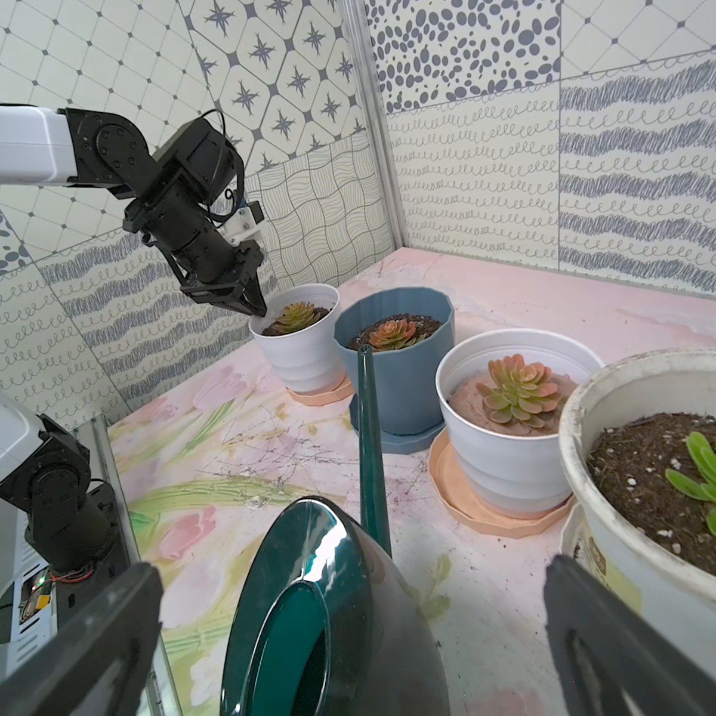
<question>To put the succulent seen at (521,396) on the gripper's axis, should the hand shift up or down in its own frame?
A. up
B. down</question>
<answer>B</answer>
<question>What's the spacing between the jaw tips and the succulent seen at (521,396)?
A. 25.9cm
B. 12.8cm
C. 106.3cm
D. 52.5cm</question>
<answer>A</answer>
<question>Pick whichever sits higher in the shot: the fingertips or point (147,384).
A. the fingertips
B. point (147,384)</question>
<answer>B</answer>
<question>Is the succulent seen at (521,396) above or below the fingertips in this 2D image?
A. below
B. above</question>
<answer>B</answer>
